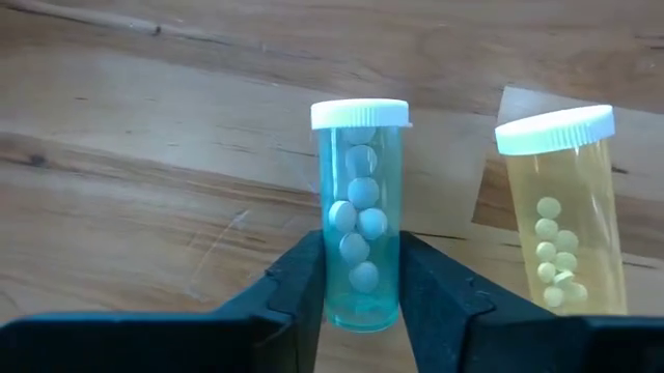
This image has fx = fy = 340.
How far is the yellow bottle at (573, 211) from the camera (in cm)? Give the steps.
Actual size ≈ 2.9 cm
Edge pixels: (516, 216), (615, 209)
Apparent size = √((615 - 516)² + (216 - 209)²) = 99 px
Depth = focal length × actual size / apparent size = 340 × 2.9 / 99 = 10.0 cm
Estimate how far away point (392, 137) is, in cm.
9.1
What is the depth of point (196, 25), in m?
0.10
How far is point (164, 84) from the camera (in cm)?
10.7
